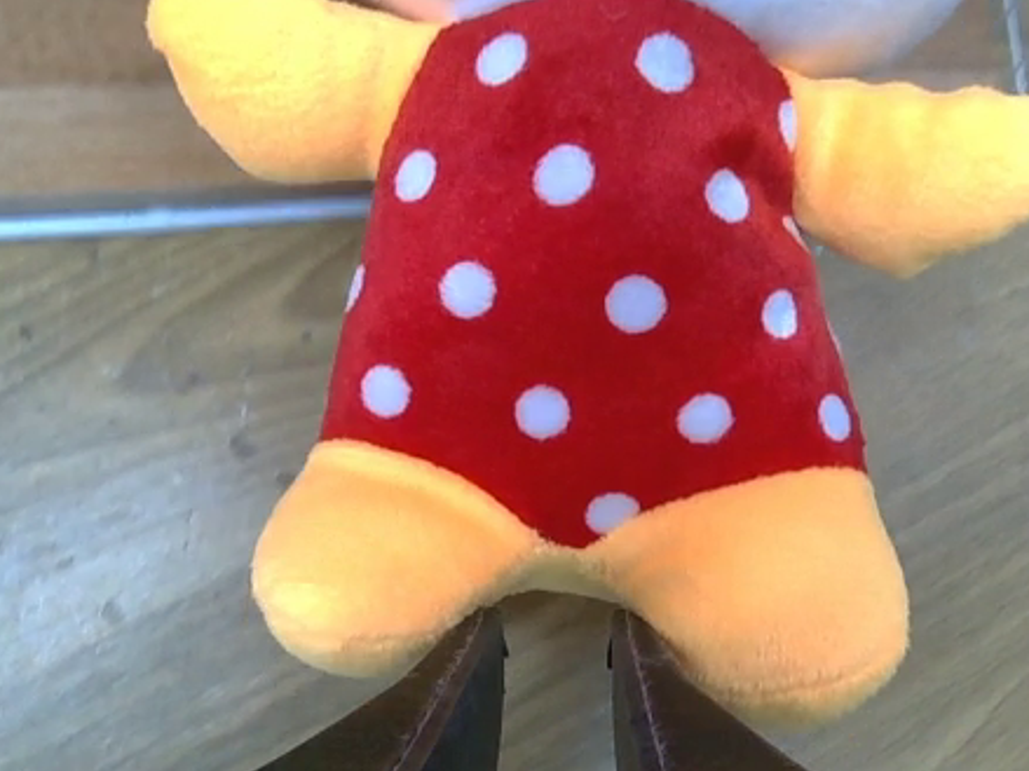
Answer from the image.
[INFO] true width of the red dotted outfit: 3 inches
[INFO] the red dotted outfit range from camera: 5 inches
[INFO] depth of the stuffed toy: 5 inches
